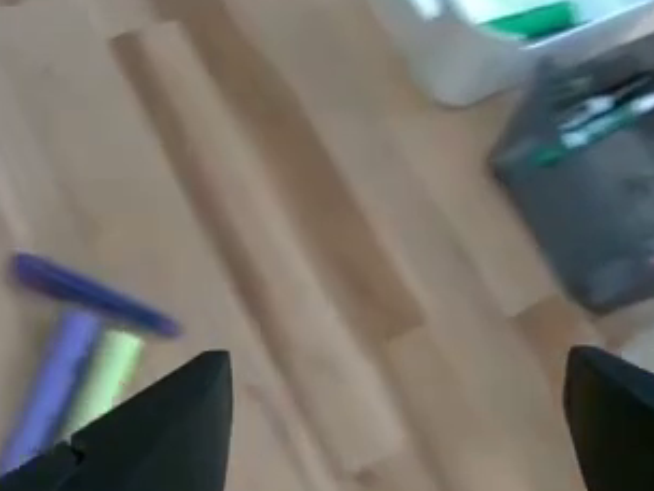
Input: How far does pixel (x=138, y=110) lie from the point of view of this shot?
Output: 39.6 cm
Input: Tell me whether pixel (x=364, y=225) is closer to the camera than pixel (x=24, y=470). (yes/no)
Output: No
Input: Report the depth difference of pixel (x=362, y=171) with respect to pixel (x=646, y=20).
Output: -8.0 cm
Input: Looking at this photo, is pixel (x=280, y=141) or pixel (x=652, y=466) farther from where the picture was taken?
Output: Pixel (x=280, y=141)
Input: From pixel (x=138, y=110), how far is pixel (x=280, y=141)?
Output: 8.1 cm
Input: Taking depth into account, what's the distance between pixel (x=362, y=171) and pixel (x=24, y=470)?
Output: 35.2 cm
